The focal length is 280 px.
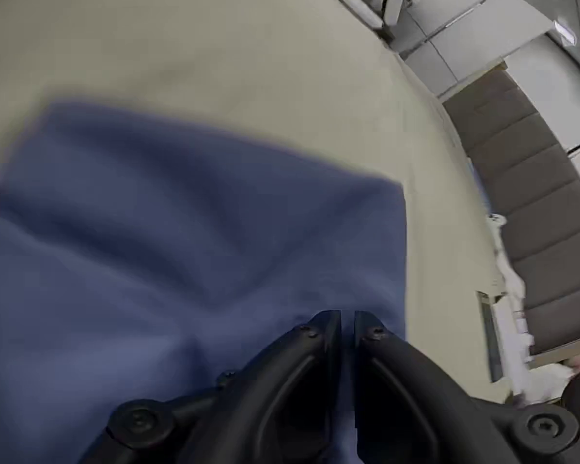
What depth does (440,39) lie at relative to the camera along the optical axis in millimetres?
2333

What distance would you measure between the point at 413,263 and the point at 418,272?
1.3 centimetres

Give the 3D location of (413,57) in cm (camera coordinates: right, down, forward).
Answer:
(143.8, -213.5, 265.4)

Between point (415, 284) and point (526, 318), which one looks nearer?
point (415, 284)

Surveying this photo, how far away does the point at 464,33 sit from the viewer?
2.067 m

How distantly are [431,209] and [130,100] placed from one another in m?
0.413

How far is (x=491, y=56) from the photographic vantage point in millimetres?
1774

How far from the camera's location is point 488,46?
181.3cm

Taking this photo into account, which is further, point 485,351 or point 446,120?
point 446,120

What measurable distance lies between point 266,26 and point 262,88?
12.9 cm

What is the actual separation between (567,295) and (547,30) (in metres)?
2.671

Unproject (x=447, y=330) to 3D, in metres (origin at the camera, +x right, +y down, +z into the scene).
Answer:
(0.185, 0.128, 0.288)

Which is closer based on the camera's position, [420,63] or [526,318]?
[526,318]

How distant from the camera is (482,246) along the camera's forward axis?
542 mm

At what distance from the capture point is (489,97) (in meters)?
0.831

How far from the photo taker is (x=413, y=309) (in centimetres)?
25.5

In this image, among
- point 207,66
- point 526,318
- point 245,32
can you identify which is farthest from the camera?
point 526,318

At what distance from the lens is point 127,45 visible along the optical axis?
0.144m

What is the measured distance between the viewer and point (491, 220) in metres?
0.653

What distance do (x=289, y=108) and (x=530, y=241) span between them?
872 mm

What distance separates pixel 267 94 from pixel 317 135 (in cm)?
6.4

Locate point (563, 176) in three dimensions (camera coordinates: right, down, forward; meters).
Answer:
(0.870, -0.152, 0.567)

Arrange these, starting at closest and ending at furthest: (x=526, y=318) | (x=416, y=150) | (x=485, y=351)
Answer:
(x=485, y=351), (x=416, y=150), (x=526, y=318)
